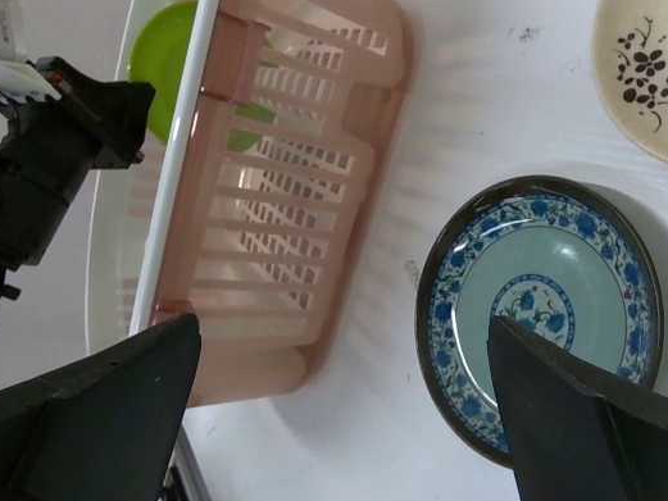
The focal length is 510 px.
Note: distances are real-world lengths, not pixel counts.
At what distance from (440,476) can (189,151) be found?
0.247 meters

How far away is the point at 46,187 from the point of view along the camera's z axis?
0.382 m

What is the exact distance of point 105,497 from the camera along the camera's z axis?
0.318ft

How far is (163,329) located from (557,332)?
19.8 centimetres

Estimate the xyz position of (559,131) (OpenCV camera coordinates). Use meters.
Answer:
(0.122, -0.064, 0.266)

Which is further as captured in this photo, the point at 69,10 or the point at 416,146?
the point at 69,10

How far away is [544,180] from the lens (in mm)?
254

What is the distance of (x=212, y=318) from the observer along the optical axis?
0.348m

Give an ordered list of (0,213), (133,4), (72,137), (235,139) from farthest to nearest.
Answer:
(133,4), (72,137), (0,213), (235,139)

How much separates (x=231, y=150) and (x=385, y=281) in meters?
0.148

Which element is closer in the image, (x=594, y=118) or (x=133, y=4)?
(x=594, y=118)

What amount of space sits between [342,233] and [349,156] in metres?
0.060

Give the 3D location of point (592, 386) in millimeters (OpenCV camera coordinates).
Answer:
(46, 24, 86)

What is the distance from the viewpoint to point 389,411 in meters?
0.356

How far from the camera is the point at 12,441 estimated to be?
72 millimetres

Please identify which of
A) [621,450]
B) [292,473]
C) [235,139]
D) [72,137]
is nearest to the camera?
[621,450]

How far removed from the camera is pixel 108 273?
55.5cm

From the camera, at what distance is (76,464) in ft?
0.286

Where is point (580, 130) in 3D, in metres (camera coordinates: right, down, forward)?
(0.128, -0.063, 0.255)

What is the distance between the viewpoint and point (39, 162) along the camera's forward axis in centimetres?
38.1

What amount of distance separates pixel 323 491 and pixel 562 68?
359 mm

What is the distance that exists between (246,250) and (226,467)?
1.196 ft

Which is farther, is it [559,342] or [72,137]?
[72,137]
